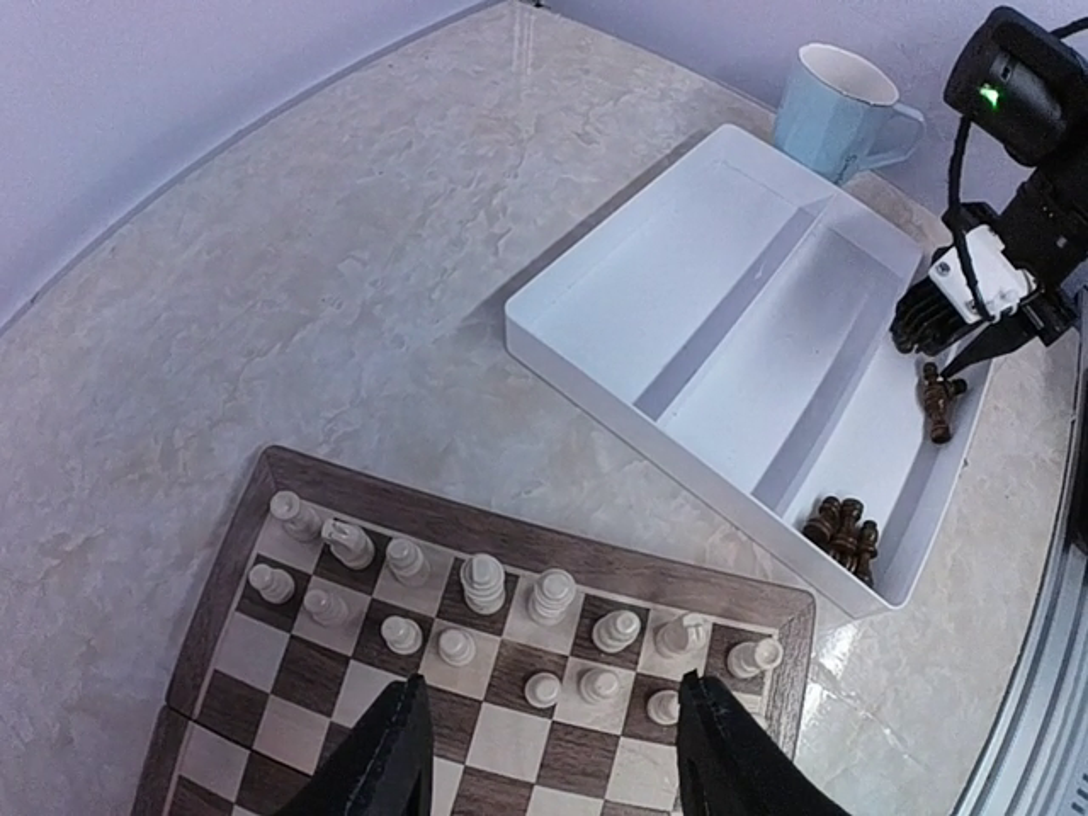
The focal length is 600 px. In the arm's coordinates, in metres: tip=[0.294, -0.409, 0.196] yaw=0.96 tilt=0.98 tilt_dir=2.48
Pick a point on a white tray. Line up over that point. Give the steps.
White tray: at (716, 322)
Where the gripper would land: (525, 714)
Error right in the picture ≈ 0.121 m
Error up in the picture ≈ 0.226 m
Picture right, in the arm's axes = (cos(yaw), sin(yaw)) = (cos(0.96), sin(0.96)) = (0.574, 0.819)
Picture up, in the arm's axes = (-sin(yaw), cos(yaw)) = (-0.819, 0.574)
Move = error right × picture right + error up × picture up = 0.121 × (0.574, 0.819) + 0.226 × (-0.819, 0.574) = (-0.116, 0.229) m
New position = tip + move = (0.294, -0.409) + (-0.116, 0.229) = (0.178, -0.180) m
Distance to move = √((-0.116)² + 0.229²) = 0.257 m
Lined up before the move (within 0.02 m)? 0.257 ≥ 0.02, so no
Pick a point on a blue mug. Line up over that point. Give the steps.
Blue mug: at (840, 101)
Where the gripper would land: (525, 714)
Error right in the picture ≈ 0.213 m
Error up in the picture ≈ 0.350 m
Picture right, in the arm's axes = (cos(yaw), sin(yaw)) = (cos(0.96), sin(0.96)) = (0.574, 0.819)
Picture up, in the arm's axes = (-sin(yaw), cos(yaw)) = (-0.819, 0.574)
Move = error right × picture right + error up × picture up = 0.213 × (0.574, 0.819) + 0.350 × (-0.819, 0.574) = (-0.164, 0.375) m
New position = tip + move = (0.294, -0.409) + (-0.164, 0.375) = (0.130, -0.034) m
Distance to move = √((-0.164)² + 0.375²) = 0.409 m
Lined up before the move (within 0.02 m)? 0.409 ≥ 0.02, so no
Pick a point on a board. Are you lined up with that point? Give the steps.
Board: at (269, 687)
Where the gripper would land: (525, 714)
Error right in the picture ≈ -0.116 m
Error up in the picture ≈ 0.005 m
Picture right, in the arm's axes = (cos(yaw), sin(yaw)) = (cos(0.96), sin(0.96)) = (0.574, 0.819)
Picture up, in the arm's axes = (-sin(yaw), cos(yaw)) = (-0.819, 0.574)
Move = error right × picture right + error up × picture up = -0.116 × (0.574, 0.819) + 0.005 × (-0.819, 0.574) = (-0.071, -0.092) m
New position = tip + move = (0.294, -0.409) + (-0.071, -0.092) = (0.223, -0.501) m
Distance to move = √((-0.071)² + (-0.092)²) = 0.116 m
Lined up (within 0.02 m)? 0.116 ≥ 0.02, so no
